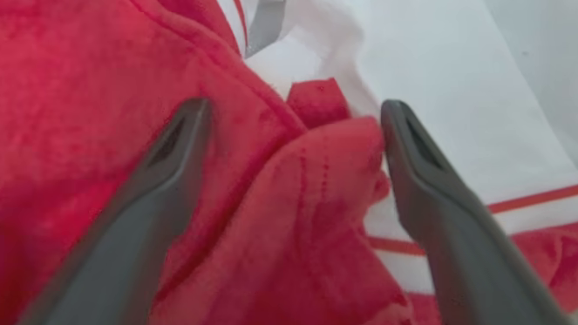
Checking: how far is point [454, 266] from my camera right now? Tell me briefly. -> The camera sees point [454, 266] at a depth of 71 millimeters.
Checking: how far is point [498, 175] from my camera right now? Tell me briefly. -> The camera sees point [498, 175] at a depth of 148 millimeters.
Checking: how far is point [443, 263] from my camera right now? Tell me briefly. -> The camera sees point [443, 263] at a depth of 75 millimeters.
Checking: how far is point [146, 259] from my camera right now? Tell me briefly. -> The camera sees point [146, 259] at a depth of 72 millimeters.
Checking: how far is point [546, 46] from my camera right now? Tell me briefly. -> The camera sees point [546, 46] at a depth of 140 millimeters.
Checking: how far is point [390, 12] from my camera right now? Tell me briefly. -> The camera sees point [390, 12] at a depth of 129 millimeters.
